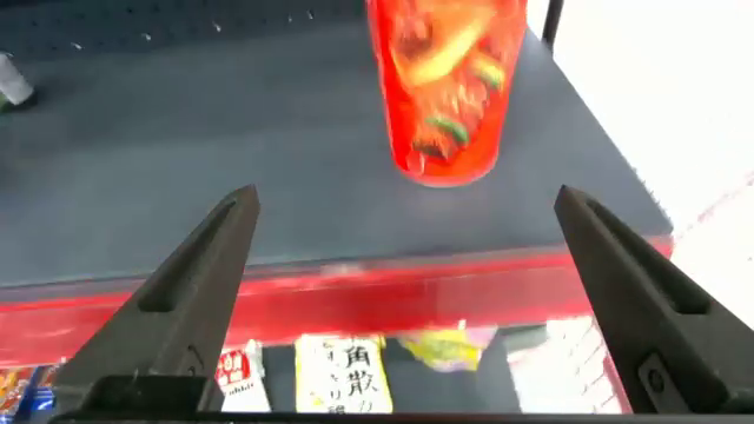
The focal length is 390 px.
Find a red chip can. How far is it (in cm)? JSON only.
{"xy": [448, 81], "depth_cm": 17.6}
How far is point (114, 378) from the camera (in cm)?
6.2
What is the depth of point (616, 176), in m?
0.218
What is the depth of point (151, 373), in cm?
6.4
